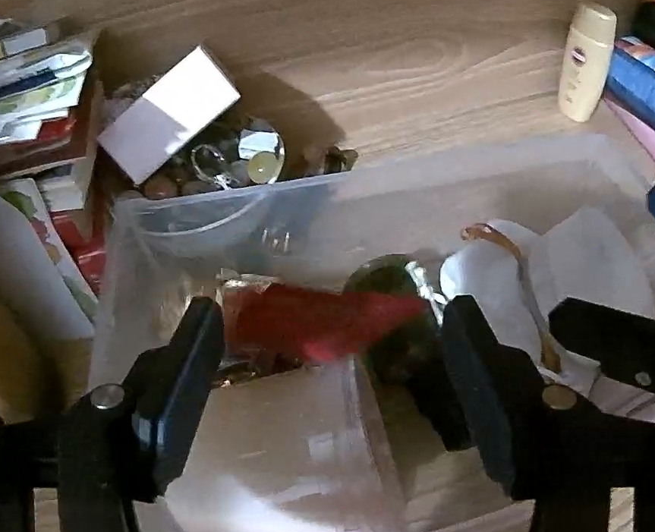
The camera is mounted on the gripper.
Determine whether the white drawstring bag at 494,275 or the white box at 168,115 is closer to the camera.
the white drawstring bag
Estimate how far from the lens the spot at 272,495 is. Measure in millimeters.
118mm
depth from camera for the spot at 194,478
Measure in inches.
4.8in
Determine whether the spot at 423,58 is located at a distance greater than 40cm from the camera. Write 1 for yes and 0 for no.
0
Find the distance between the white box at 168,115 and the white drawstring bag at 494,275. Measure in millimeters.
168mm
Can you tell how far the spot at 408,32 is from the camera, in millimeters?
295mm
